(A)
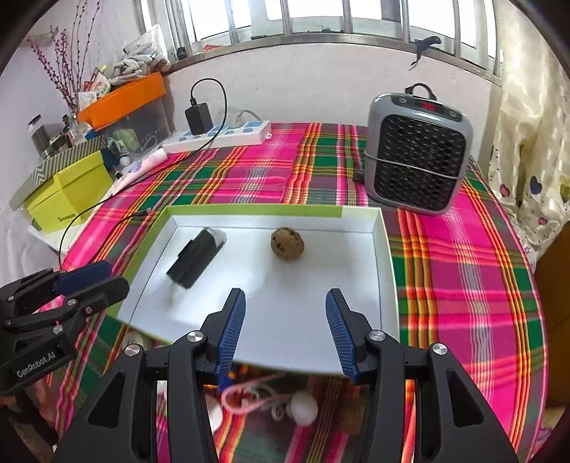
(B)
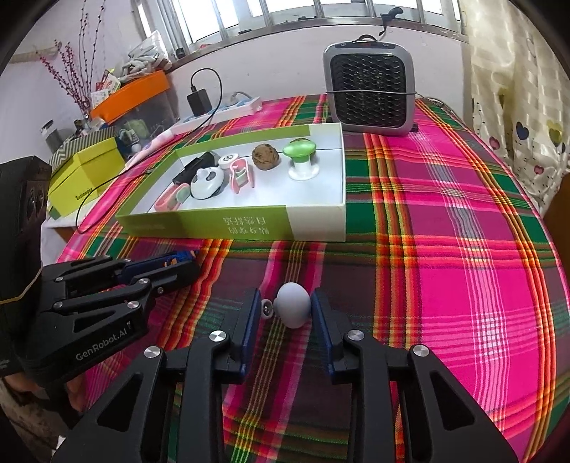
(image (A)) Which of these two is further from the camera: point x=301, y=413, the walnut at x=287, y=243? The walnut at x=287, y=243 lies farther out.
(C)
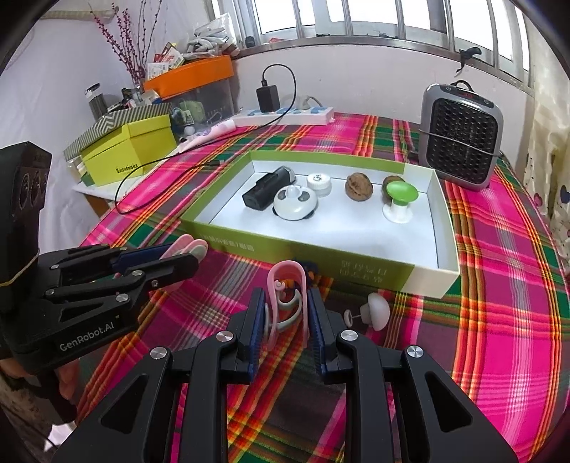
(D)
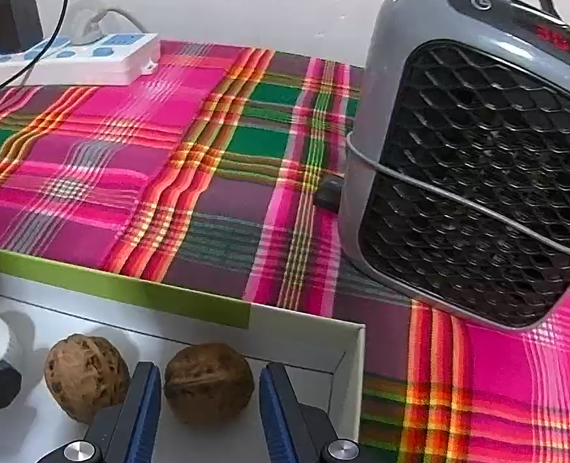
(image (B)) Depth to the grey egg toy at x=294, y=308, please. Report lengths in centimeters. The depth is 11.2 centimeters.
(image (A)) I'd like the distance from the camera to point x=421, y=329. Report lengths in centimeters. 14.6 centimeters or so.
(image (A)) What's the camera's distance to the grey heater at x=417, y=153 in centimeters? Close to 17.6 centimeters.
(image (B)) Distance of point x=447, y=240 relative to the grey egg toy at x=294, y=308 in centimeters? Approximately 12.7 centimeters.
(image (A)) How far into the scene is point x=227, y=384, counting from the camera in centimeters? That's 12.5 centimeters.
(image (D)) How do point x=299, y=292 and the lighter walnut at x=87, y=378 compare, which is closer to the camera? The lighter walnut at x=87, y=378.
